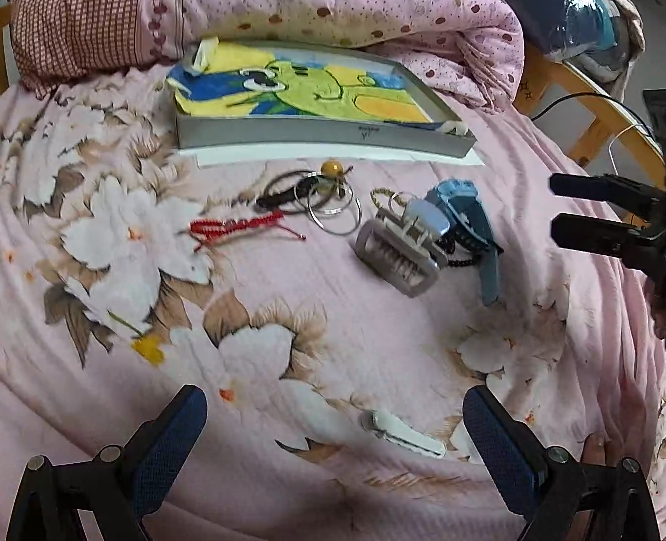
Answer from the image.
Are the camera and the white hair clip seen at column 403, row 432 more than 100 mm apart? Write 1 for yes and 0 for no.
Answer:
1
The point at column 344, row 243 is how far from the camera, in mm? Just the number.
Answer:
222
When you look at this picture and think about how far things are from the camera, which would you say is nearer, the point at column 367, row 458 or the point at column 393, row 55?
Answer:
point at column 367, row 458
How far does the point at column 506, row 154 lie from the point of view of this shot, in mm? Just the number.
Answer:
412
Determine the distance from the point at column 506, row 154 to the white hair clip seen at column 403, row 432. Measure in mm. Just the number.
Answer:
450
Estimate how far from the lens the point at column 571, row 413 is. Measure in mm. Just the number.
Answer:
185
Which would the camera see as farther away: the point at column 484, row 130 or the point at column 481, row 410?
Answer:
point at column 484, row 130
